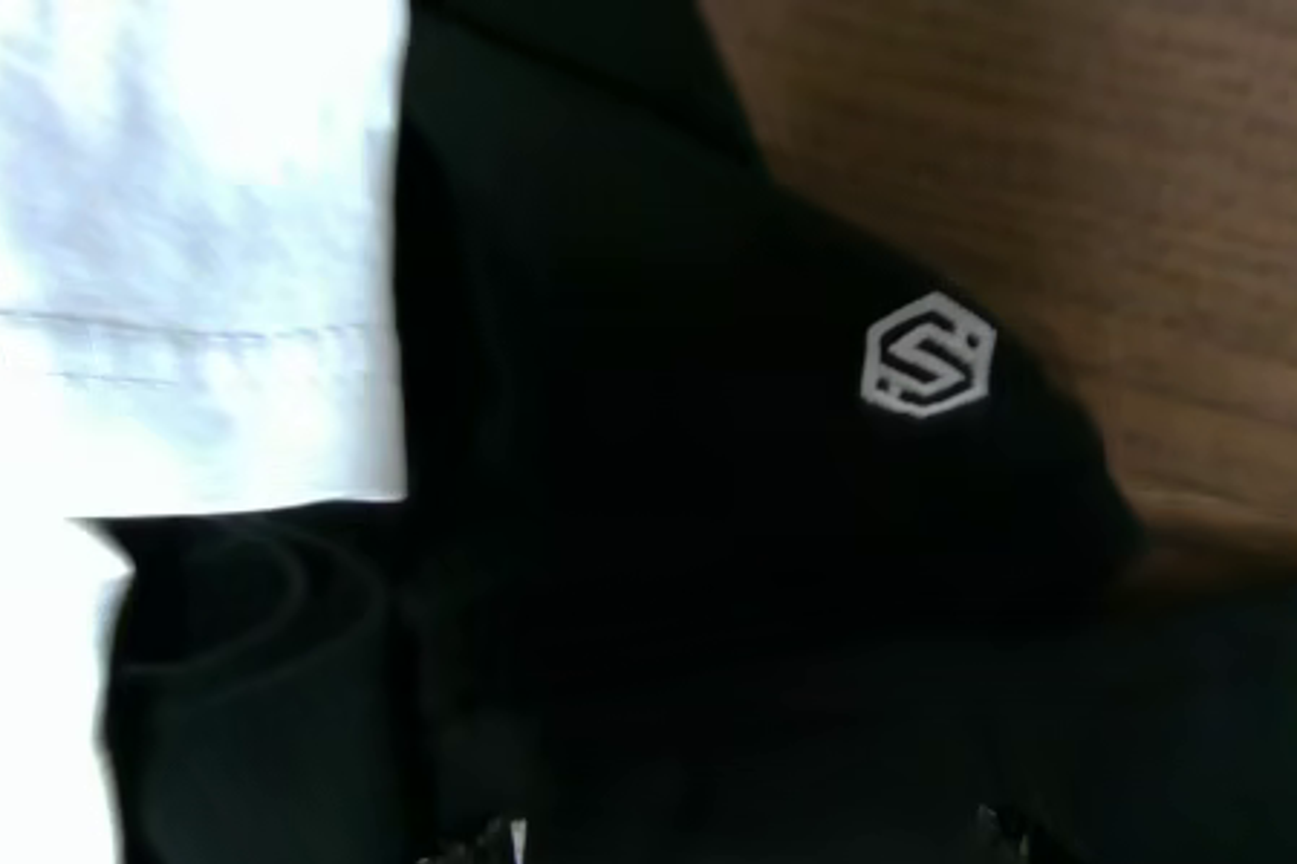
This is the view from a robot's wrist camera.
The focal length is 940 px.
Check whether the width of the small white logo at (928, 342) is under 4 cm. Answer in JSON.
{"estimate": true}
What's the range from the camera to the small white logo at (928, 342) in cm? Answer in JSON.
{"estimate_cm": 13.3}
